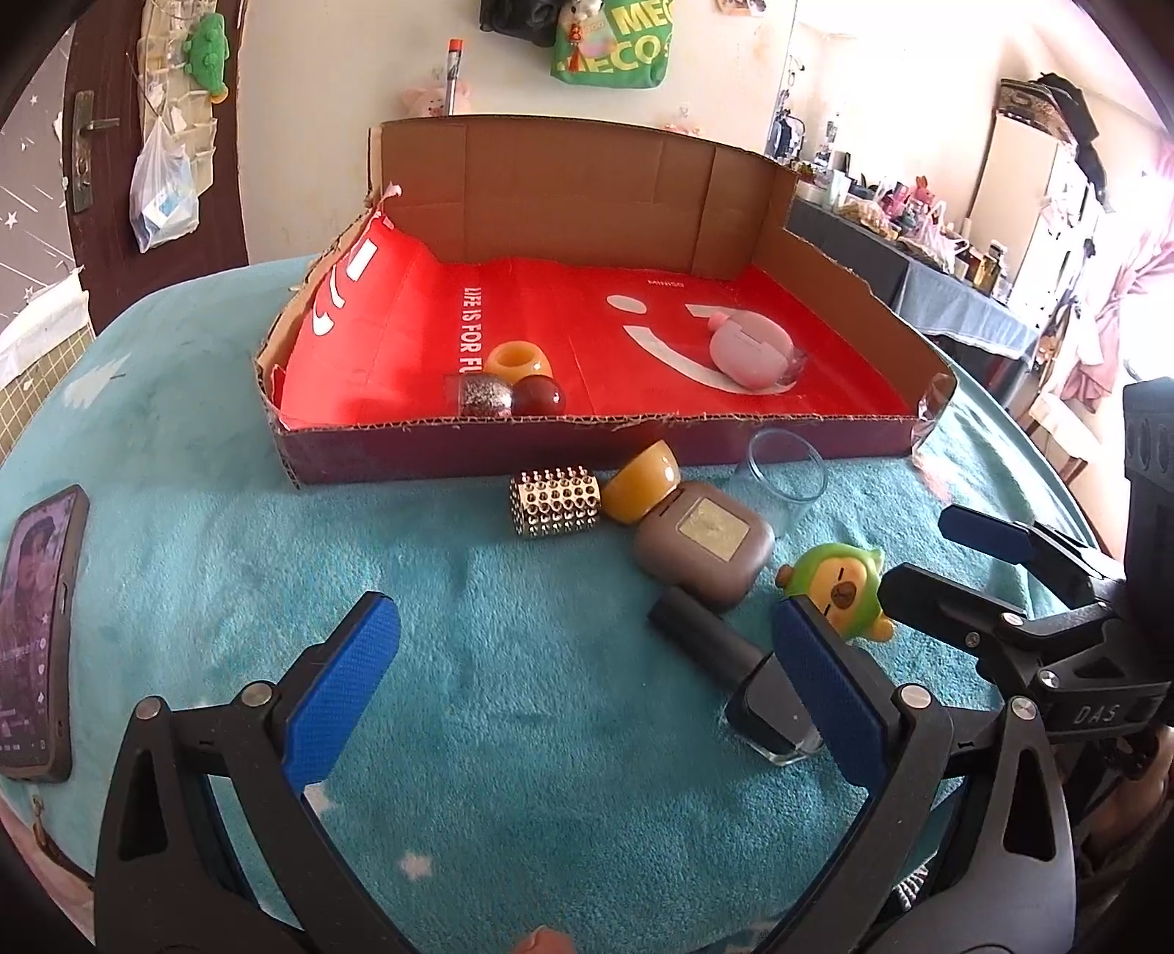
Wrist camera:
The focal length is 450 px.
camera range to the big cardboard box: 33.8 centimetres.
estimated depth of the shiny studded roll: 16.3 centimetres.
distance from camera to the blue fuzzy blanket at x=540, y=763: 11.3 centimetres.
